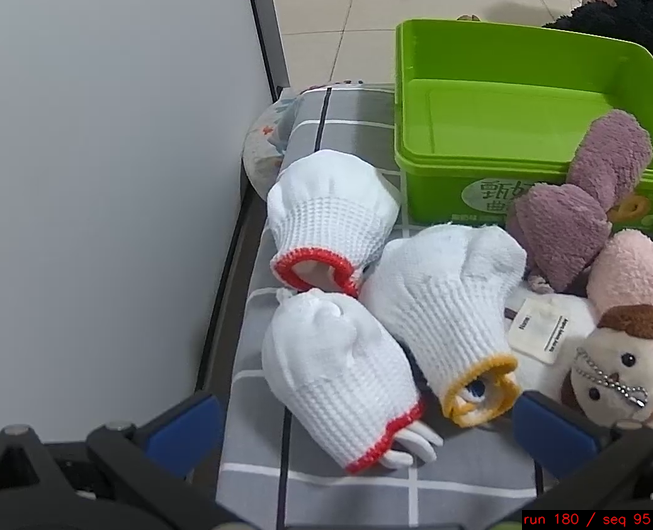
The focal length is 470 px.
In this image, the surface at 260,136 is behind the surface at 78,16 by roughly 0.34 metres.
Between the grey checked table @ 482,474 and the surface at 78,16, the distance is 0.40 metres.
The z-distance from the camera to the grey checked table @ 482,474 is 0.22 metres.
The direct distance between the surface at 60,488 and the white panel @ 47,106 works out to 0.28 metres.
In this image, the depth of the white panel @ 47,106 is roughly 0.27 metres.
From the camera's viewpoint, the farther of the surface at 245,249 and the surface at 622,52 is the surface at 245,249.
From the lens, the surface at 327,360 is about 0.19 metres away.
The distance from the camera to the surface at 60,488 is 0.07 metres.
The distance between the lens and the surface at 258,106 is 0.71 metres.
